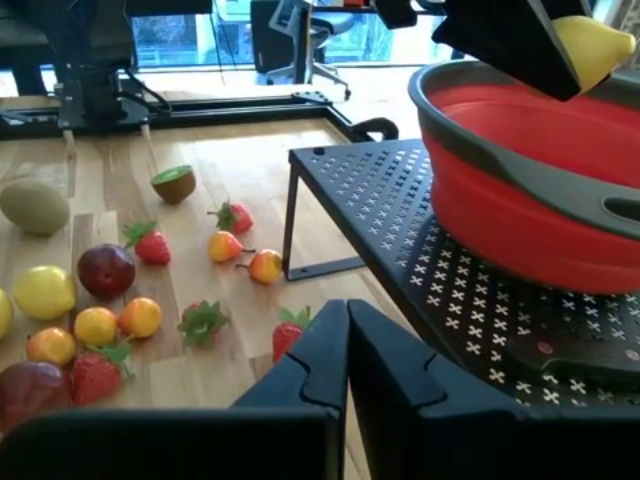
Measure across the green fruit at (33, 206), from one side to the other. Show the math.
True size ~ 5.0 cm
Edges: (23, 228), (45, 184)
Size in pixels = sqrt((45 - 23)**2 + (228 - 184)**2) = 49 px
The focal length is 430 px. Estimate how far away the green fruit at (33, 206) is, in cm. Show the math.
Depth = focal length * true size / size in pixels = 430 * 5.0 / 49 = 43.9 cm
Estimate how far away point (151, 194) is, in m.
0.531
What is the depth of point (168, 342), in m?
0.353
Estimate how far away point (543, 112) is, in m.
0.315
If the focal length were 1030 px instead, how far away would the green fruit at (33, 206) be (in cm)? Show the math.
Depth = focal length * true size / size in pixels = 1030 * 5.0 / 49 = 105.1 cm
